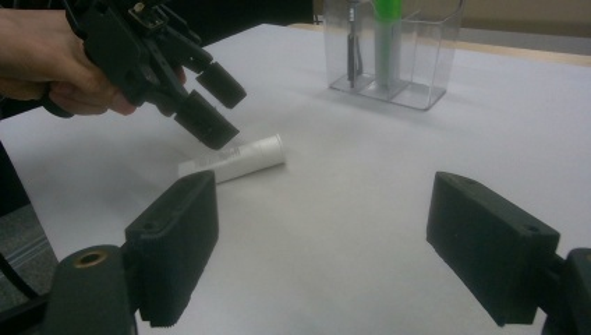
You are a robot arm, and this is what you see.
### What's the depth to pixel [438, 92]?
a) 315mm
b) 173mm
a)

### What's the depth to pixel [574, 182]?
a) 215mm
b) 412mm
a)

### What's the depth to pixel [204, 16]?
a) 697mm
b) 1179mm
b)

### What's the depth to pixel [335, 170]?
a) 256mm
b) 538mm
a)

